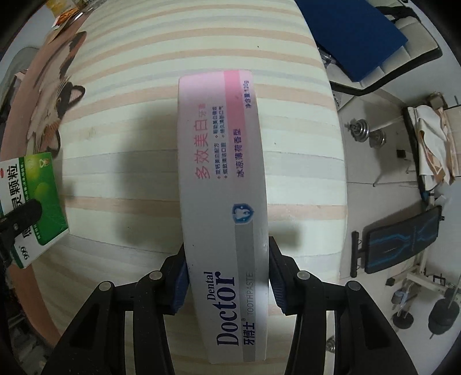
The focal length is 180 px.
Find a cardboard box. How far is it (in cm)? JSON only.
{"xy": [219, 148], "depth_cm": 7.8}
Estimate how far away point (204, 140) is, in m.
0.079
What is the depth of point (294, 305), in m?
0.063
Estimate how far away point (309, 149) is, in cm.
13.0
